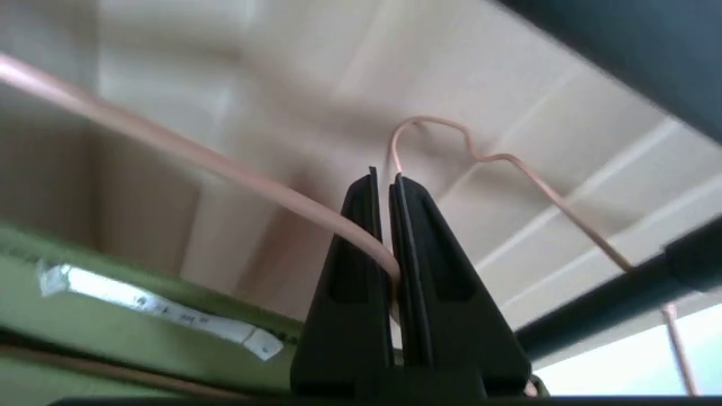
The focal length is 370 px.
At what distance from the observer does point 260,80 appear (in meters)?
0.279

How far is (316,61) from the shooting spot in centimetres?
27.2

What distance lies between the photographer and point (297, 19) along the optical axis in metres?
0.245

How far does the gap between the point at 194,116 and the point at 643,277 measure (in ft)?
1.011

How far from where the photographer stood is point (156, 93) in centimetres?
27.1

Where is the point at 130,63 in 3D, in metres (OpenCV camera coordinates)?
(-0.158, -0.096, 0.249)

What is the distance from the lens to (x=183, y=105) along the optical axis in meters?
0.284

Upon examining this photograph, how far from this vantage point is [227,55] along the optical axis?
25.8 cm

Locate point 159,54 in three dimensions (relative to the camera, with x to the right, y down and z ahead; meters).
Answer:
(-0.137, -0.102, 0.248)

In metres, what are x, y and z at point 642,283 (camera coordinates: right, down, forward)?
(0.123, 0.035, 0.157)

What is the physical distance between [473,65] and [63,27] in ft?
0.913

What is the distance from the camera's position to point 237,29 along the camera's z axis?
0.243m

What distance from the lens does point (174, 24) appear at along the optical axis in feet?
0.766

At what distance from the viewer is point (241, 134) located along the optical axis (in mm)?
317
